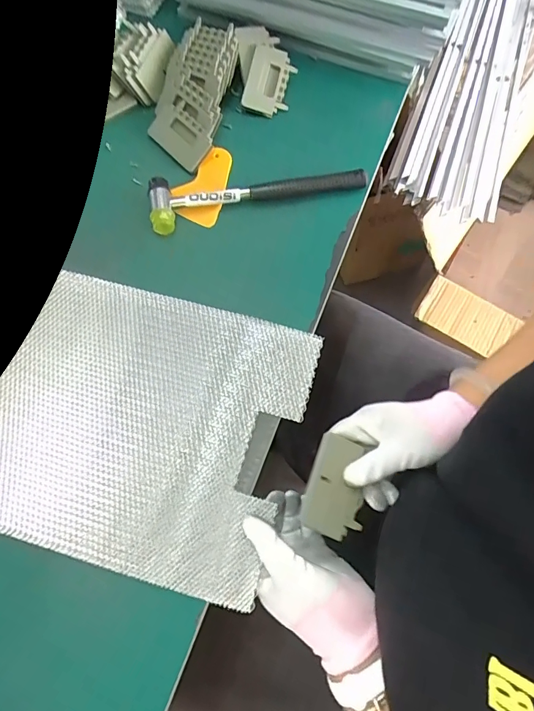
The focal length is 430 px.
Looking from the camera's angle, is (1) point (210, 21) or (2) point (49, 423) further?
(1) point (210, 21)

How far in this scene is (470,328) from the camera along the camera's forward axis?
32.19 inches

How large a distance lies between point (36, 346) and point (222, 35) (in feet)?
1.386

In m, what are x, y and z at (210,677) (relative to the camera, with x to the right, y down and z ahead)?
(-0.059, 0.341, 0.455)

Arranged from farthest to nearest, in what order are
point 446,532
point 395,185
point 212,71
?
1. point 395,185
2. point 212,71
3. point 446,532

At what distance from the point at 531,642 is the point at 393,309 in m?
1.174

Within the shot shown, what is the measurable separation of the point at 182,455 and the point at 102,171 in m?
0.346

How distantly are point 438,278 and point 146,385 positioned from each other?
0.672 metres

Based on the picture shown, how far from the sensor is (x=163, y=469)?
385mm

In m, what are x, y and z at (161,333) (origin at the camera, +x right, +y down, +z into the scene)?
(-0.105, -0.022, 0.430)

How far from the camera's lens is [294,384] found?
41.5 centimetres

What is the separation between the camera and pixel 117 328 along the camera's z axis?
1.412 feet

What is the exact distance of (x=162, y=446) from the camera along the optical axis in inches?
15.43

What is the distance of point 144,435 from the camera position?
0.395 metres

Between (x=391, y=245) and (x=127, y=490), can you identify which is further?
(x=391, y=245)

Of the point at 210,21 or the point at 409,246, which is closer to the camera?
the point at 210,21

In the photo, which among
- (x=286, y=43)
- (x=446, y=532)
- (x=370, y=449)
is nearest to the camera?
(x=446, y=532)

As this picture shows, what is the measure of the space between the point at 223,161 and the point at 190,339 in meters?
0.233

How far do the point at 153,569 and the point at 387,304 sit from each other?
1.101m

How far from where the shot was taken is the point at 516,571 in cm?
21.5

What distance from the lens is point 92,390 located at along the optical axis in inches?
16.17

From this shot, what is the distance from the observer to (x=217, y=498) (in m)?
0.381

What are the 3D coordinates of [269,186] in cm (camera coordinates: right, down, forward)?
(0.3, -18.6, 47.5)
